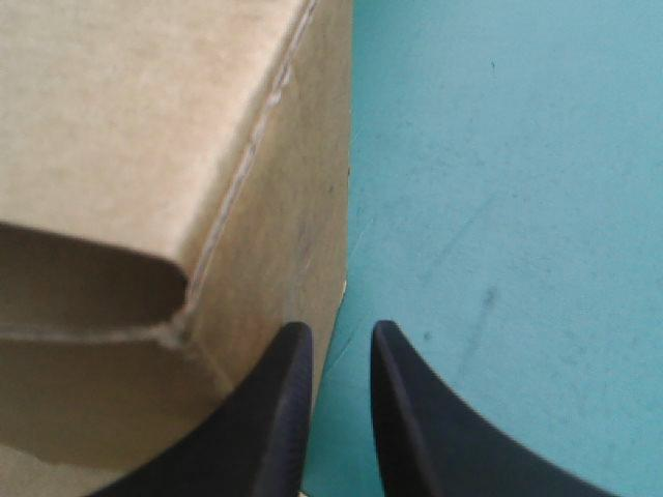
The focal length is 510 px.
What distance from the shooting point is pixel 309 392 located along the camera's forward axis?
111 mm

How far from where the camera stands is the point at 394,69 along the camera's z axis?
0.315m

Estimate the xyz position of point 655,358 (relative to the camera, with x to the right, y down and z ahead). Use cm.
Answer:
(15.3, 6.3, 24.3)

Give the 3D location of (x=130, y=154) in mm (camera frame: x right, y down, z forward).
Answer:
(-28, -10, 72)

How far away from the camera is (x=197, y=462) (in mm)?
66

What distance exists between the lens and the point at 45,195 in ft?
0.224

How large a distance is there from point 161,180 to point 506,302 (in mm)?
221

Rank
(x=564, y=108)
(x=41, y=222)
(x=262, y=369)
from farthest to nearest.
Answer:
(x=564, y=108) > (x=262, y=369) > (x=41, y=222)

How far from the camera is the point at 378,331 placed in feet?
0.363

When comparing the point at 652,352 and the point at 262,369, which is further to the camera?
the point at 652,352

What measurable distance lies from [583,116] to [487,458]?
0.904 feet

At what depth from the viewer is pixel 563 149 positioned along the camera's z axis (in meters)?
0.288

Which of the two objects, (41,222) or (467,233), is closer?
(41,222)

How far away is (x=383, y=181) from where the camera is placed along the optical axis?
0.934 feet

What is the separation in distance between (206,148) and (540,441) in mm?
222

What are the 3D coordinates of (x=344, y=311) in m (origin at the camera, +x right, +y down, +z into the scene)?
(0.007, 0.044, 0.258)

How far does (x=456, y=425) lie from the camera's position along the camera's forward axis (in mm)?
77

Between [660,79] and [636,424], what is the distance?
7.75 inches

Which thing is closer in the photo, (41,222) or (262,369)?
(41,222)

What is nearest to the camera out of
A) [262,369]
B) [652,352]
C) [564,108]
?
[262,369]

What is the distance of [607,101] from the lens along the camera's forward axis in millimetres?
298

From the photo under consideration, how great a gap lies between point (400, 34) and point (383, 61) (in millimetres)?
24
